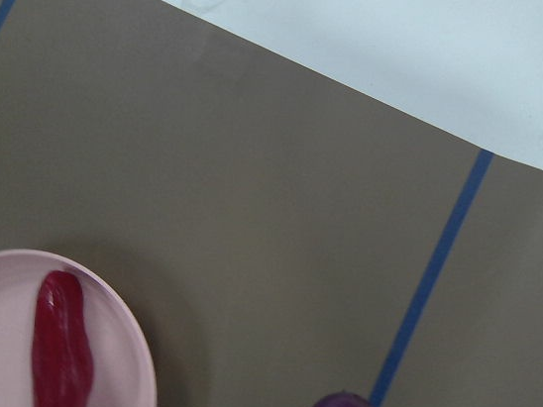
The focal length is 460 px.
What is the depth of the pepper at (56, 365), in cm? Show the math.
Physical span ≈ 4.4 cm
Edge pixels: (32, 364), (92, 368)
Apparent span = sqrt((92 - 32)^2 + (368 - 364)^2) = 60 px
Distance = focal length * physical span / apparent span = 460 * 4.4 / 60 = 33.7 cm
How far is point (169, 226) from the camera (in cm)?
35.5
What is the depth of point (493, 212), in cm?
33.4
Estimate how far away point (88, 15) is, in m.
0.374
